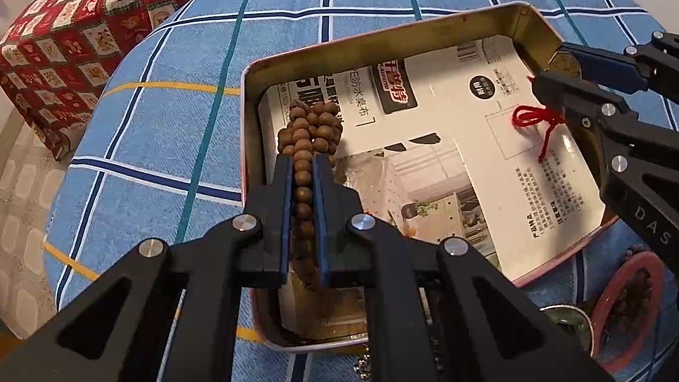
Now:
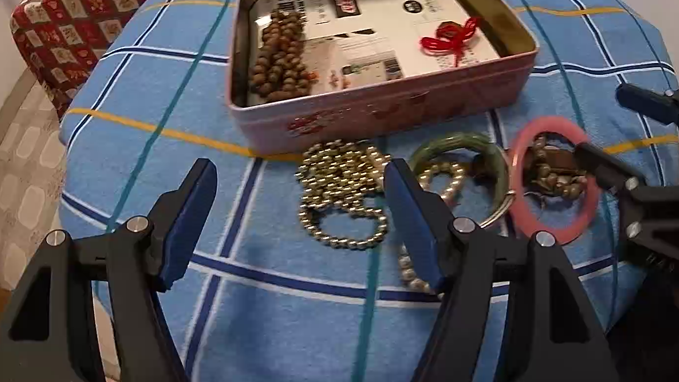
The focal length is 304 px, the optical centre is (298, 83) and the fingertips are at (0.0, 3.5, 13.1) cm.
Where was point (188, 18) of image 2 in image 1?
[171, 114]
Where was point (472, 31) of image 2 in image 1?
[553, 122]
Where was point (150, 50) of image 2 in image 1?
[126, 169]
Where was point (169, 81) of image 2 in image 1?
[160, 228]
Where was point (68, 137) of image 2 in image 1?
[52, 292]
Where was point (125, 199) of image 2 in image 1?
out of view
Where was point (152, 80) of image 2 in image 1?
[137, 223]
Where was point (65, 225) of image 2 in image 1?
out of view
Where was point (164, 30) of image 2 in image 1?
[142, 135]
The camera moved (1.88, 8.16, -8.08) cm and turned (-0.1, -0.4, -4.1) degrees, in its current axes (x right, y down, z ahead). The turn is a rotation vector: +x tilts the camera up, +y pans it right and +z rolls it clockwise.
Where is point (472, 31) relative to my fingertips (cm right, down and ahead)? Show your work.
Match in image 1: (553, 122)
Lens distortion: too large to triangulate
Estimated depth: about 20.6 cm
Right of the camera: about 13.5 cm
Down from the camera: about -4.1 cm
From the fingertips = (right, down, depth) - fingertips = (13.5, -4.1, 20.6) - (0.0, 3.5, 13.1) = (13.5, -7.6, 7.5) cm
Between the fingers? no
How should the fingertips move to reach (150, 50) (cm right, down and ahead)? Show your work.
Match in image 1: (126, 169)
Lens distortion: too large to triangulate
Estimated depth: about 26.3 cm
Right of the camera: about -14.1 cm
Down from the camera: about -3.2 cm
From the fingertips = (right, down, depth) - fingertips = (-14.1, -3.2, 26.3) - (0.0, 3.5, 13.1) = (-14.1, -6.7, 13.2) cm
Between the fingers? no
